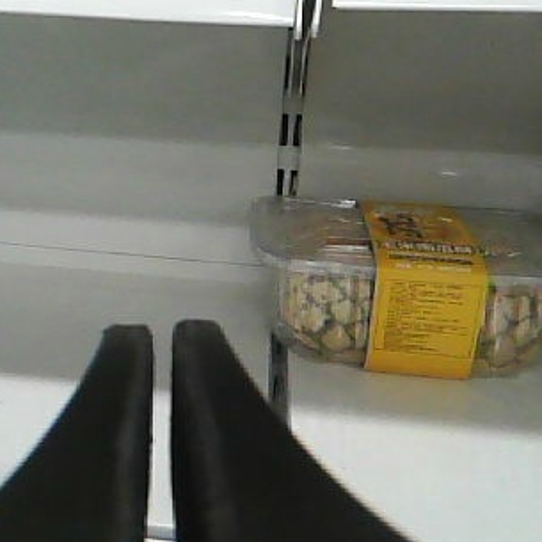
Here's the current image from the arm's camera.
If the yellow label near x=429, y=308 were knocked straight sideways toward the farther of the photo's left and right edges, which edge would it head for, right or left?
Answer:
Left
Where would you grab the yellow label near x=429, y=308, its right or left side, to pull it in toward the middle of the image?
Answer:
Left
